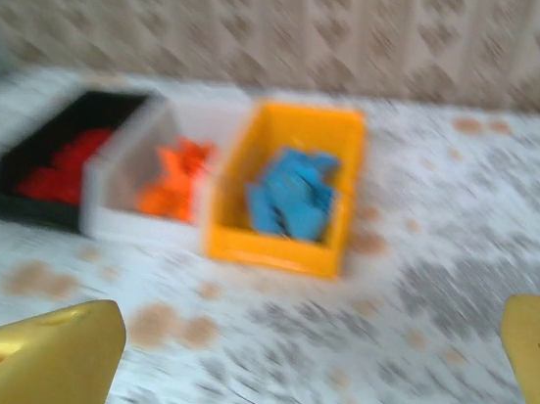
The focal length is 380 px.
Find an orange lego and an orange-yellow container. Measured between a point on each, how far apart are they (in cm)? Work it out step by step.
Orange lego: pixel (167, 198), depth ≈ 39.8 cm
Orange-yellow container: pixel (332, 131), depth ≈ 41.5 cm
Gap across the image ≈ 18.8 cm
Depth gap = 41.5 - 39.8 = 1.7 cm
Distance = sqrt(gap across the image^2 + depth gap^2) = sqrt(18.8^2 + 1.7^2) = 18.9 cm
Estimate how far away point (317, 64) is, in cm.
56.8
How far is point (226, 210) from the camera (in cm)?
35.0
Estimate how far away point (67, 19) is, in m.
0.626
